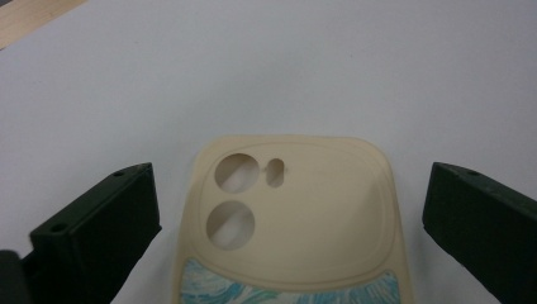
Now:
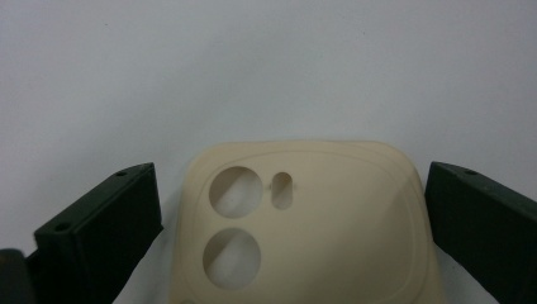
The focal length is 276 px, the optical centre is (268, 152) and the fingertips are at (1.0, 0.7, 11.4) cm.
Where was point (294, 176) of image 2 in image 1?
[286, 162]
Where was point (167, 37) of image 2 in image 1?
[187, 54]
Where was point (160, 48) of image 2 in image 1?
[179, 62]
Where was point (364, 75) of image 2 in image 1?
[357, 86]
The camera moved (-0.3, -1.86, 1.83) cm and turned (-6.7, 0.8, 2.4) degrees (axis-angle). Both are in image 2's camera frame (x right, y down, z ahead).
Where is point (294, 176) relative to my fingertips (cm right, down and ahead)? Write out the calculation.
Same point in image 1: (286, 162)
Lens distortion: small
With the camera's turn undone = (286, 162) rotated by (6.7, -0.8, -2.4) degrees = (282, 129)
Disparity in y = 129 - 176 = -47 px
Pixels from centre = 129 - 152 = -23 px
Depth = (focal length × move down - pixels from centre × move ahead) / disparity = (276 × (-1.86) - (-23) × 1.83) / (-47) = (-513.36 - (-42.09)) / (-47) = -471.27 / (-47) = 10.0 cm
Right of the camera = (x - centre x) × depth / focal length = (294 - 268) × 10.0 / 276 = 0.9 cm
Down from the camera = (y - centre y) × depth / focal length = (176 - 152) × 10.0 / 276 = 0.9 cm
From the fingertips = (right, down, depth) - fingertips = (0.9, 0.9, 10.0) - (1.0, 0.7, 11.4) = (-0.1, 0.2, -1.4) cm
Would closing now pinch that exact spot? yes
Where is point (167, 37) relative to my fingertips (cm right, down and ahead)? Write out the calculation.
Same point in image 1: (187, 54)
Lens distortion: small
With the camera's turn undone = (187, 54) rotated by (6.7, -0.8, -2.4) degrees = (174, 19)
Disparity in y = 19 - 37 = -18 px
Pixels from centre = 19 - 152 = -133 px
Depth = (focal length × move down - pixels from centre × move ahead) / disparity = (276 × (-1.86) - (-133) × 1.83) / (-18) = (-513.36 - (-243.39)) / (-18) = -269.97 / (-18) = 15.0 cm
Right of the camera = (x - centre x) × depth / focal length = (167 - 268) × 15.0 / 276 = -5.5 cm
Down from the camera = (y - centre y) × depth / focal length = (37 - 152) × 15.0 / 276 = -6.2 cm
From the fingertips = (right, down, depth) - fingertips = (-5.5, -6.2, 15.0) - (1.0, 0.7, 11.4) = (-6.5, -6.9, 3.6) cm
Would closing now pinch that exact spot? no
